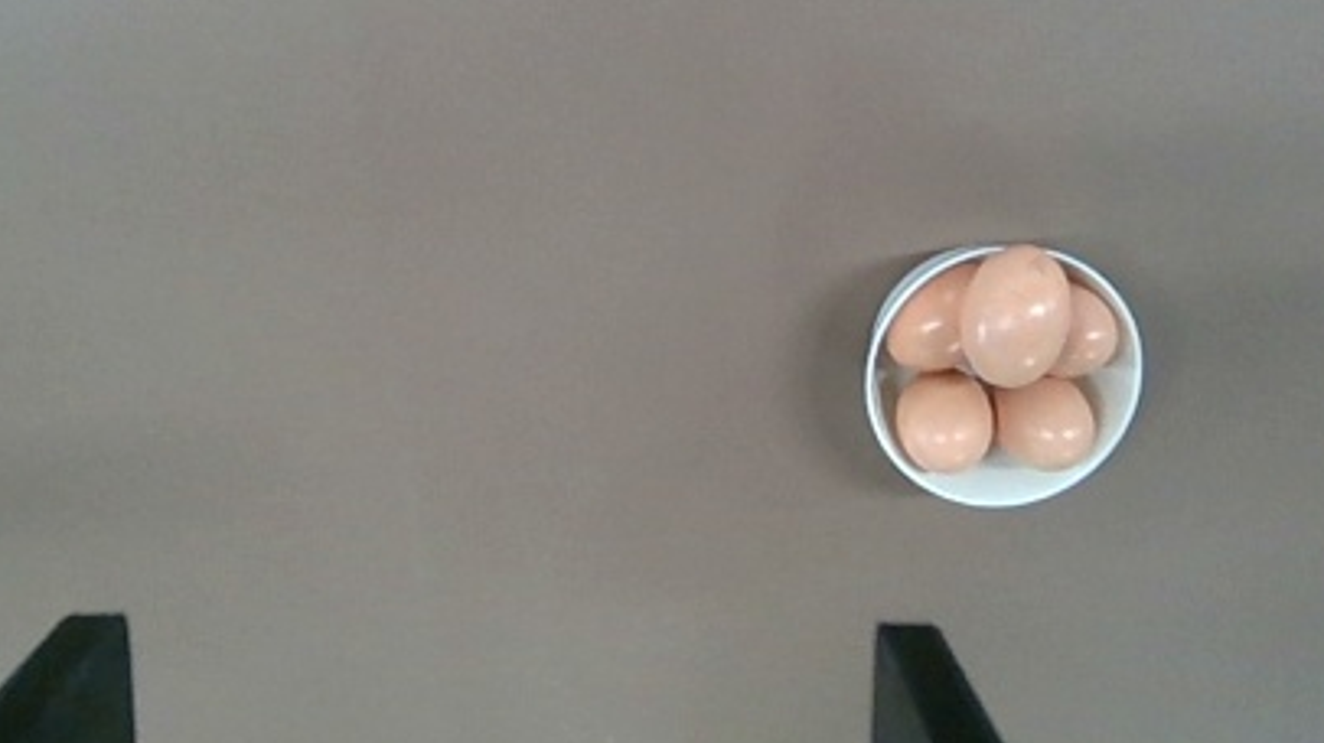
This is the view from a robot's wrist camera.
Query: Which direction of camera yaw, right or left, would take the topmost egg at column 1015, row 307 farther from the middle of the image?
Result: left
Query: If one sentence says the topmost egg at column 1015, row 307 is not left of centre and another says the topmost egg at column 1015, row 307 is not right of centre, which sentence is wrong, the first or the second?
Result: the second
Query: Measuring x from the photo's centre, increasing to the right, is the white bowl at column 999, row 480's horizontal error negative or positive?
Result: positive
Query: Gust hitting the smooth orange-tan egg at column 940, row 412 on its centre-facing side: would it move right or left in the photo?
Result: right
